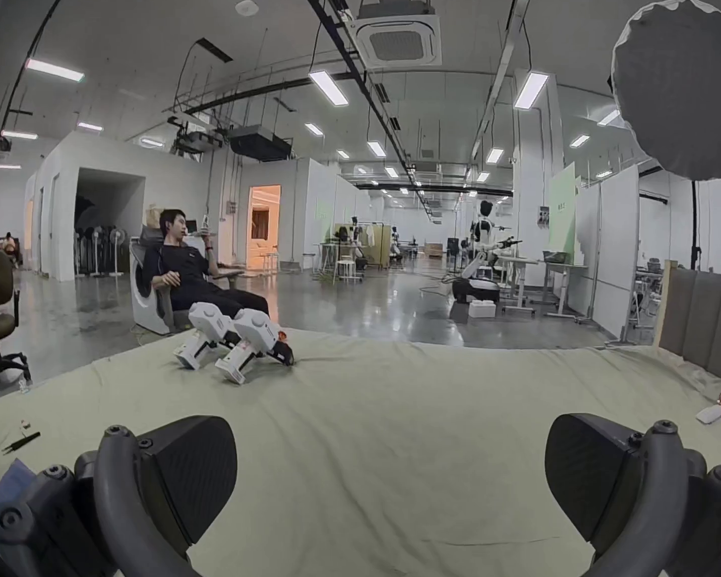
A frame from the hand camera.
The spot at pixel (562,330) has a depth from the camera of 2648 millimetres.
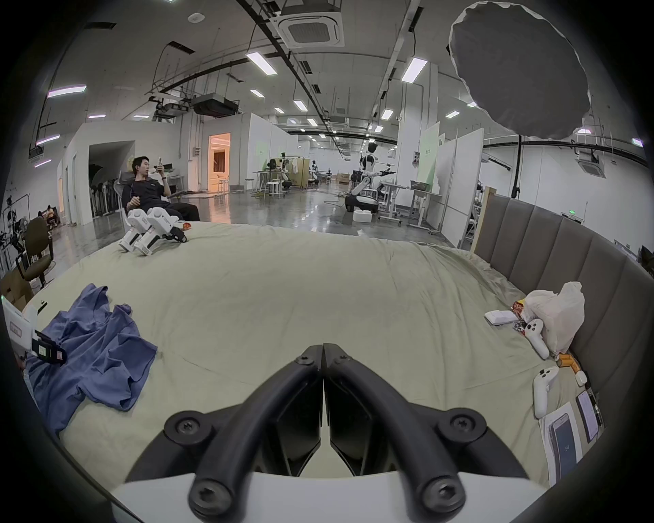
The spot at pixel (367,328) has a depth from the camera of 373 millimetres.
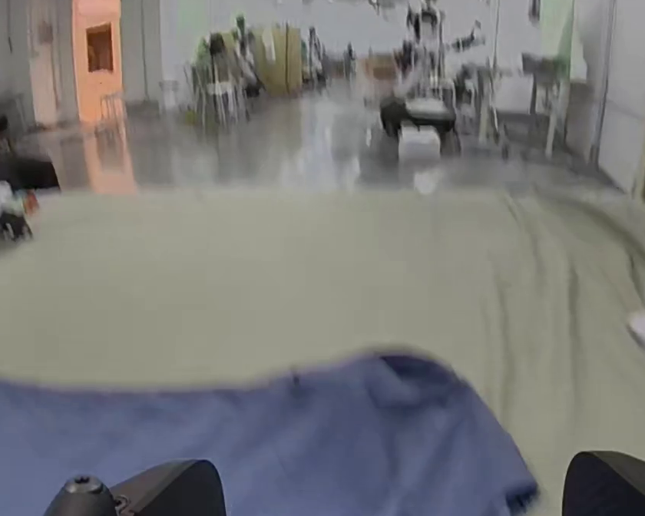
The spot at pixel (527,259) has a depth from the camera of 634 millimetres.
